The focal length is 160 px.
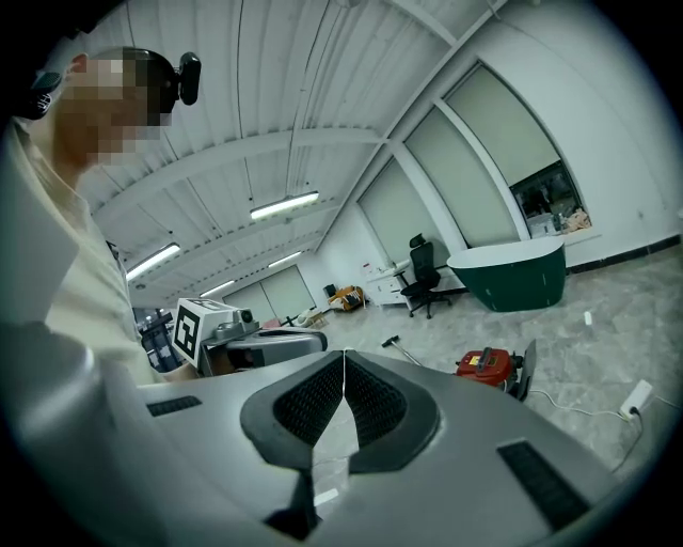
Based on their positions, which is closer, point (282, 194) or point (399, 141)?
point (399, 141)

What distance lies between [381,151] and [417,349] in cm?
311.8

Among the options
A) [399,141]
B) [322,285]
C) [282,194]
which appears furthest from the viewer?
[322,285]

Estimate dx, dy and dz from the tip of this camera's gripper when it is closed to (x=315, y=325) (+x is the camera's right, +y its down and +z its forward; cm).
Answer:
(-86.8, 164.3, 495.2)

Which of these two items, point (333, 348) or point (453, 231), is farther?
point (333, 348)

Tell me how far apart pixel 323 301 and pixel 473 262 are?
4.318m

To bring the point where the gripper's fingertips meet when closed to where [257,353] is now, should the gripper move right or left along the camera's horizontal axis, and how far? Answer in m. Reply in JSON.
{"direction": "left", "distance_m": 0.085}

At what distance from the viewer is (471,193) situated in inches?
67.10

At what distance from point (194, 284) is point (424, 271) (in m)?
5.909

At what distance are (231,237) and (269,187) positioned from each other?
53.06 inches

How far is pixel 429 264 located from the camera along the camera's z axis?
2347 millimetres

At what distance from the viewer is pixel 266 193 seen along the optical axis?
2368 millimetres

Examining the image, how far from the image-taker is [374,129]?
2024 mm

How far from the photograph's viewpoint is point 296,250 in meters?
5.124

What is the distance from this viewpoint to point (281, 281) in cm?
516.7

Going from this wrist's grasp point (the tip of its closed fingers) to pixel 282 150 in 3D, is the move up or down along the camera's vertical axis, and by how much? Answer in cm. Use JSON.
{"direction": "up", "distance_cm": 164.4}

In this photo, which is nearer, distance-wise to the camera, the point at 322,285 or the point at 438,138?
the point at 438,138

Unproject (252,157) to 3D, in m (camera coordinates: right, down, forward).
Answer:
(-1.110, -1.425, 1.593)

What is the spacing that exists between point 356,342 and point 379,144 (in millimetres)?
3266

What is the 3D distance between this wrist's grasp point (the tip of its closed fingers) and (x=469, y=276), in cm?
187.6

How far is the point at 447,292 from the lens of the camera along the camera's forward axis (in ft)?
8.113

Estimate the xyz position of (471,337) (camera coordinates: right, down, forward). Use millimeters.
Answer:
(1259, 627, 1274)

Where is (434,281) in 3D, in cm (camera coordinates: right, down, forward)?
(143.2, 13.2, 230.3)

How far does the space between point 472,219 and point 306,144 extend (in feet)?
7.885

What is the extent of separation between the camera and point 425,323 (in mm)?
2064

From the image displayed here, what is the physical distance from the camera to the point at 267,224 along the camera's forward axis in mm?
3091

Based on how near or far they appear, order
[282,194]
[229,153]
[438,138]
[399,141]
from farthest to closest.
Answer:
[282,194]
[399,141]
[438,138]
[229,153]
